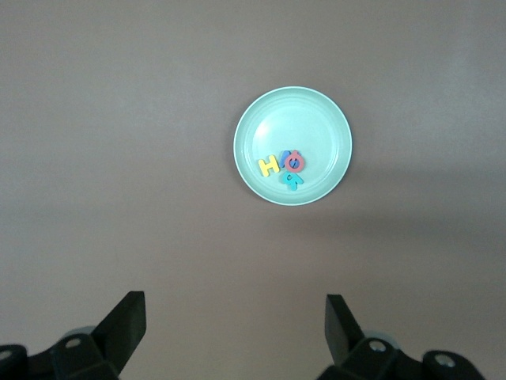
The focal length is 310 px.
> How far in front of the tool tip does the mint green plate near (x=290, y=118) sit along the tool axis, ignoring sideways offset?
The approach-axis offset between the TCP and the mint green plate near (x=290, y=118) is 38.3 cm.
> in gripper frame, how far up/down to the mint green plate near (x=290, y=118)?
The up/down move of the end effector in its own frame that lines it up with the mint green plate near (x=290, y=118) is 15.9 cm up.
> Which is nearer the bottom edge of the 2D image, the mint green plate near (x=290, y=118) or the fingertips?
The fingertips are nearer the bottom of the 2D image than the mint green plate near (x=290, y=118).
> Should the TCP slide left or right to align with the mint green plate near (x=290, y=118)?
Measured against the claw, the mint green plate near (x=290, y=118) lies right.
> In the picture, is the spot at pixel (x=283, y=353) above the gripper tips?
No.
